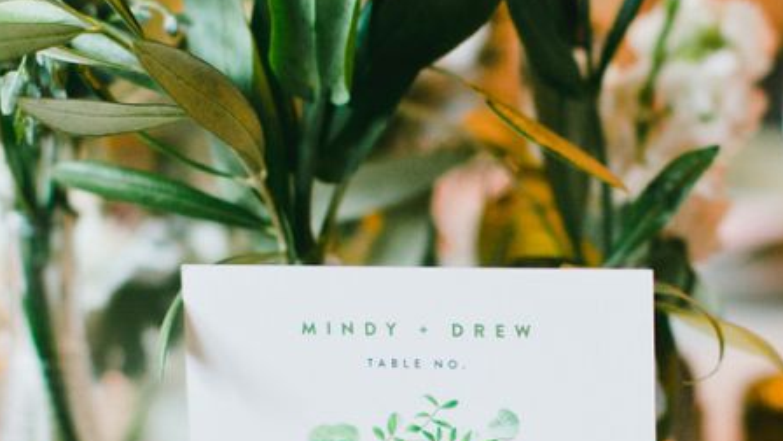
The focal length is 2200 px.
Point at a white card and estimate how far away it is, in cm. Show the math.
Pixel: (418, 392)
Endpoints: (187, 382), (652, 396)
Size in pixels = sqrt((652 - 187)^2 + (396 - 382)^2) = 465 px
Actual size ≈ 10.8 cm
Depth = focal length * actual size / size in pixels = 2200 * 10.8 / 465 = 51.1 cm
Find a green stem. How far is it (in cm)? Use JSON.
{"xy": [49, 350], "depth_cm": 59.6}
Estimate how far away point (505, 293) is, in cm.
50.5
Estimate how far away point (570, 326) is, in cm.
50.4
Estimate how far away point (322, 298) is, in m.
0.510
